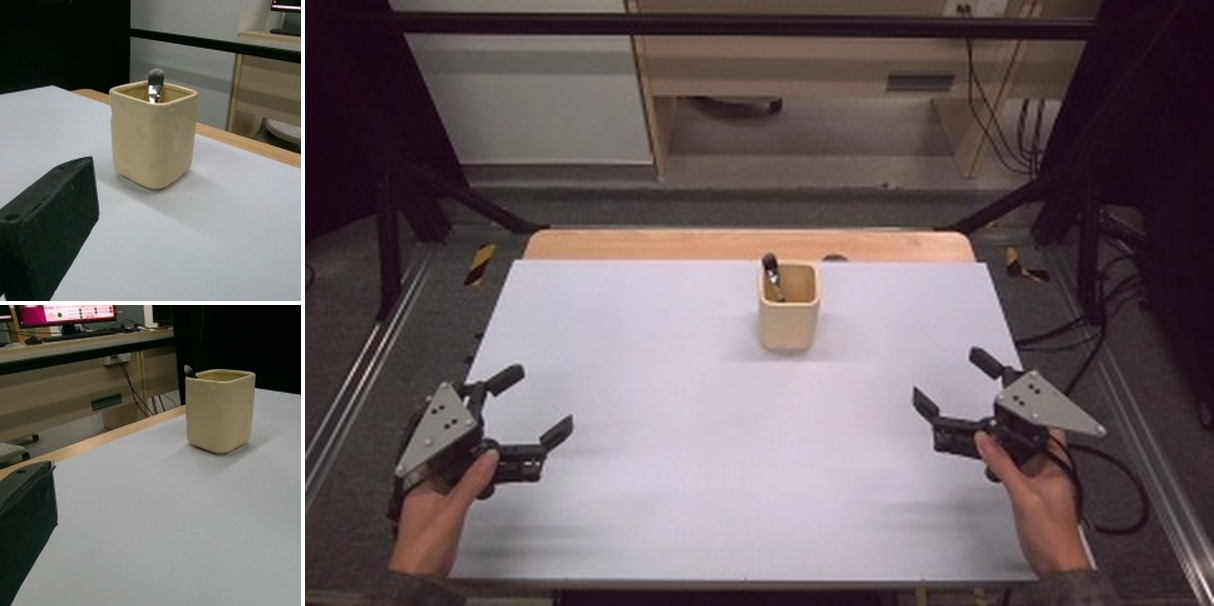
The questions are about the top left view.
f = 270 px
<question>Report the depth value at the brush at (154, 84). Give it in centimeters.</question>
<answer>About 34.5cm.</answer>
<question>please estimate depth for point (20, 37)
Give it in centimeters.</question>
<answer>About 130.0cm.</answer>
<question>Quick one: depth of point (213, 223) (centimeters)?</question>
<answer>About 27.2cm.</answer>
<question>Based on this photo, what's the distance between point (211, 67) and the brush at (154, 84) (centimeters)?</question>
<answer>About 126.0cm.</answer>
<question>Report the depth value at point (236, 129). Give it in centimeters.</question>
<answer>About 160.8cm.</answer>
<question>Where along the depth axis is point (290, 255), counting from the camera (centimeters)?</question>
<answer>About 23.1cm.</answer>
<question>Please estimate how far point (236, 129) lies from point (172, 202). Give it in centimeters.</question>
<answer>About 140.7cm.</answer>
<question>How much distance separates the camera from point (211, 67) (centimeters)?</question>
<answer>About 149.6cm.</answer>
